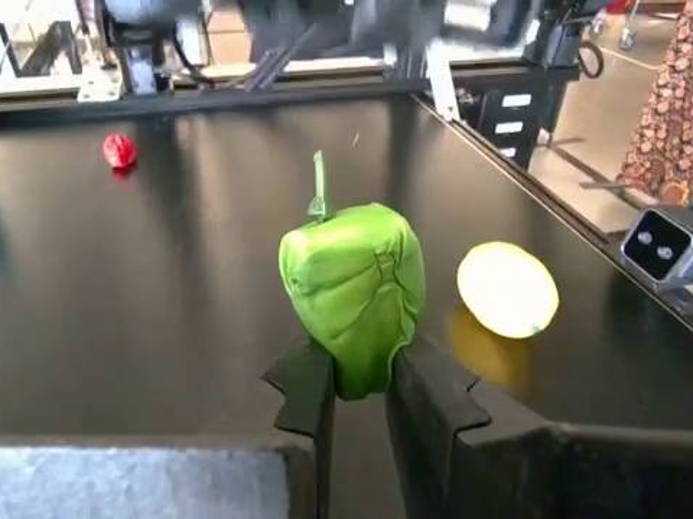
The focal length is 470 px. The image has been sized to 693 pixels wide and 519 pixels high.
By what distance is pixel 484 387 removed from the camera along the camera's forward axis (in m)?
0.07

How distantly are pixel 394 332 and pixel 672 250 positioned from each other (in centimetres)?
31.5

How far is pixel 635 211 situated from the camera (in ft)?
6.24

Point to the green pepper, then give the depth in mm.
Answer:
(352, 291), 83 mm

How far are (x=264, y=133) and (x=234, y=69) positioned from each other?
0.17m

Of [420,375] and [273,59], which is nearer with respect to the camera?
[420,375]

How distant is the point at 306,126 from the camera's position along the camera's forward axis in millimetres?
541

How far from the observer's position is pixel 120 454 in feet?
0.11

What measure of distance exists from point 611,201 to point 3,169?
207.6 cm

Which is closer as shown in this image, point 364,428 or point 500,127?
point 364,428

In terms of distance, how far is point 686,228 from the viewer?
1.045ft

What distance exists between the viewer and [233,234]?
0.37 m

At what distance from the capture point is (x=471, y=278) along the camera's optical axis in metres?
0.30

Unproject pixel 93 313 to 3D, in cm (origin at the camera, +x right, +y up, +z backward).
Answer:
(-16.4, -3.5, -29.2)

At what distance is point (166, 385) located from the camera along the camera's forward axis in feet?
0.83

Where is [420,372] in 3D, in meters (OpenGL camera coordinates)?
(0.012, -0.019, -0.078)

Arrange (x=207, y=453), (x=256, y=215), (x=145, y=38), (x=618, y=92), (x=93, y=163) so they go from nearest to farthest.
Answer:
(x=207, y=453), (x=256, y=215), (x=93, y=163), (x=145, y=38), (x=618, y=92)

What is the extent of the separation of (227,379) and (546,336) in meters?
0.20
